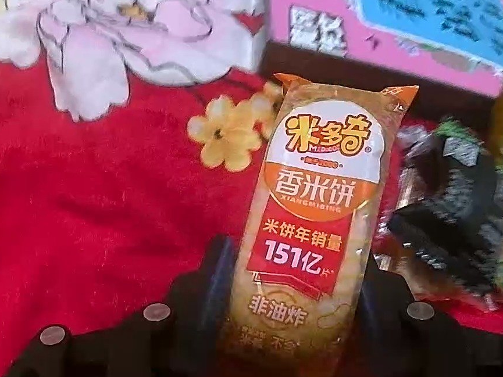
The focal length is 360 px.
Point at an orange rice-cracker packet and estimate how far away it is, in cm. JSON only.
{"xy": [310, 224], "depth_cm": 9.6}
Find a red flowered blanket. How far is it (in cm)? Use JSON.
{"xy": [55, 114], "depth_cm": 12.3}
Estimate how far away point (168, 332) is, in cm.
7.1
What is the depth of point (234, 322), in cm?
9.2
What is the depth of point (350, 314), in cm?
9.0
